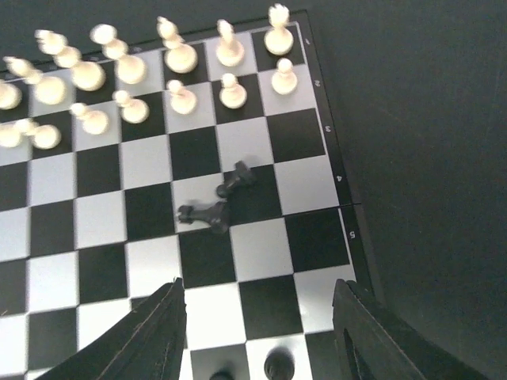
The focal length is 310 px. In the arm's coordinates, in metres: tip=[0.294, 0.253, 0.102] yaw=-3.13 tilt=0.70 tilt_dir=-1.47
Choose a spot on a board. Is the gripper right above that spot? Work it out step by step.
Board: at (93, 237)
Going straight down, the gripper lands at: (268, 285)
Gap right in the picture ≈ -0.105 m
Gap up in the picture ≈ 0.027 m
Picture right, in the arm's axes = (cos(yaw), sin(yaw)) = (cos(-3.13), sin(-3.13)) = (-1.000, -0.012)
Picture up, in the arm's axes = (-sin(yaw), cos(yaw)) = (0.012, -1.000)
Move = gap right × picture right + gap up × picture up = -0.105 × (-1.000, -0.012) + 0.027 × (0.012, -1.000) = (0.105, -0.026) m
Target = tip + move = (0.294, 0.253) + (0.105, -0.026) = (0.399, 0.227) m
Length of the move = √(0.105² + (-0.026)²) = 0.108 m
Lined up (within 0.02 m)? 0.108 ≥ 0.02, so no
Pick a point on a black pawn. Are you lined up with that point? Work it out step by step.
Black pawn: at (242, 177)
Going straight down, the gripper lands at: (268, 285)
Gap right in the picture ≈ -0.013 m
Gap up in the picture ≈ 0.058 m
Picture right, in the arm's axes = (cos(yaw), sin(yaw)) = (cos(-3.13), sin(-3.13)) = (-1.000, -0.012)
Picture up, in the arm's axes = (-sin(yaw), cos(yaw)) = (0.012, -1.000)
Move = gap right × picture right + gap up × picture up = -0.013 × (-1.000, -0.012) + 0.058 × (0.012, -1.000) = (0.014, -0.058) m
Target = tip + move = (0.294, 0.253) + (0.014, -0.058) = (0.308, 0.195) m
Length of the move = √(0.014² + (-0.058)²) = 0.060 m
Lined up (within 0.02 m)? 0.060 ≥ 0.02, so no
